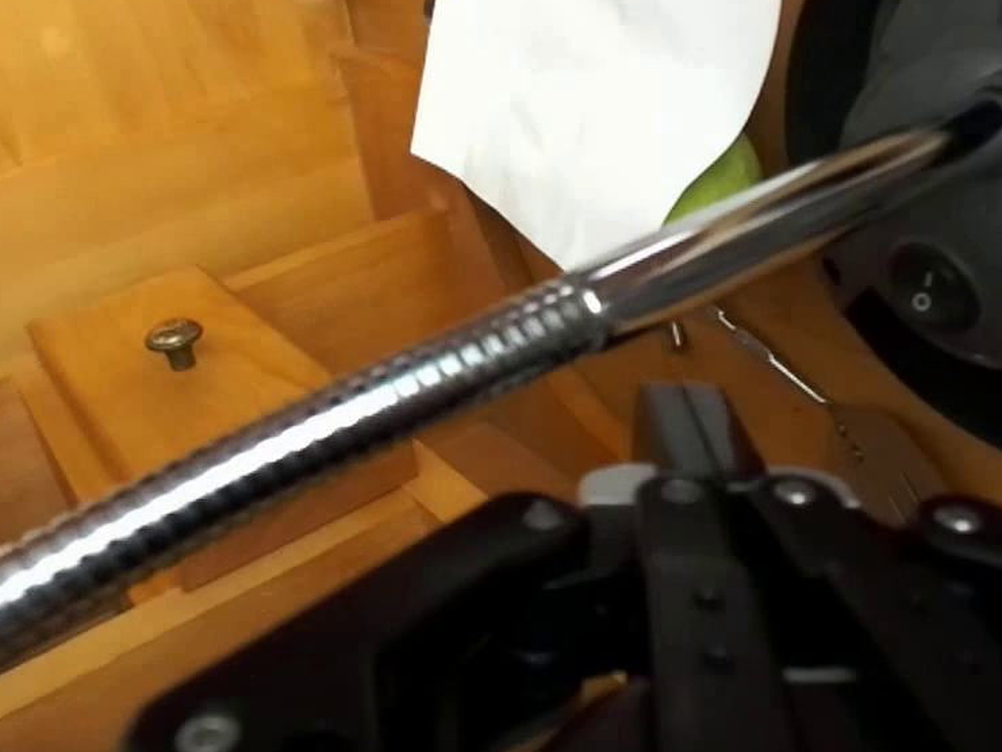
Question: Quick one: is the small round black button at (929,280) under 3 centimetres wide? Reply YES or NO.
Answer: YES

